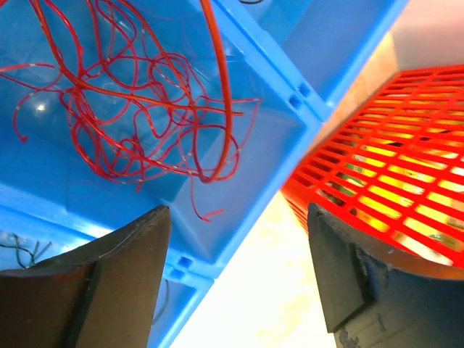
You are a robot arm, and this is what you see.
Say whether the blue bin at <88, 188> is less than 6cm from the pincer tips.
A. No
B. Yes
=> A
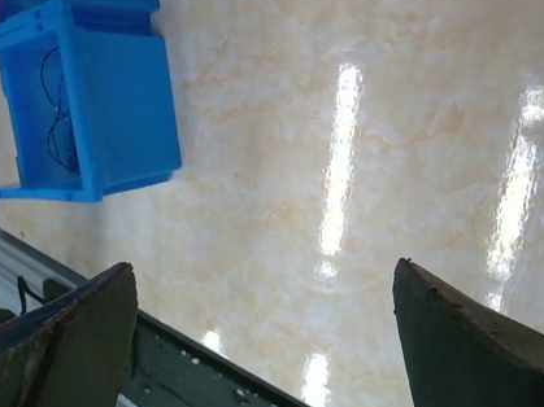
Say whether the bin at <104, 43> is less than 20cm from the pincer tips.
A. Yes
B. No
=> B
